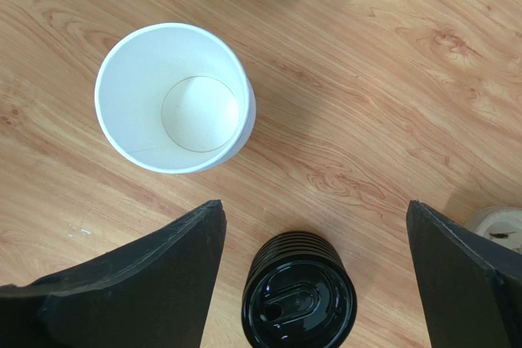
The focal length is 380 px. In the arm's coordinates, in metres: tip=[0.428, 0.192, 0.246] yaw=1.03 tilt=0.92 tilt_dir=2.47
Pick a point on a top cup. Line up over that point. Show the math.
Top cup: at (172, 93)
Going straight down, the gripper lands at: (282, 189)
Offset right in the picture ≈ -0.090 m
Offset up in the picture ≈ 0.079 m
Picture right, in the arm's axes = (cos(yaw), sin(yaw)) = (cos(1.03), sin(1.03)) = (0.515, 0.857)
Picture up, in the arm's axes = (-sin(yaw), cos(yaw)) = (-0.857, 0.515)
Move = offset right × picture right + offset up × picture up = -0.090 × (0.515, 0.857) + 0.079 × (-0.857, 0.515) = (-0.114, -0.036) m
New position = tip + move = (0.428, 0.192) + (-0.114, -0.036) = (0.314, 0.156) m
Length of the move = √((-0.114)² + (-0.036)²) = 0.120 m
Lined up already (within 0.02 m)? 0.120 ≥ 0.02, so no
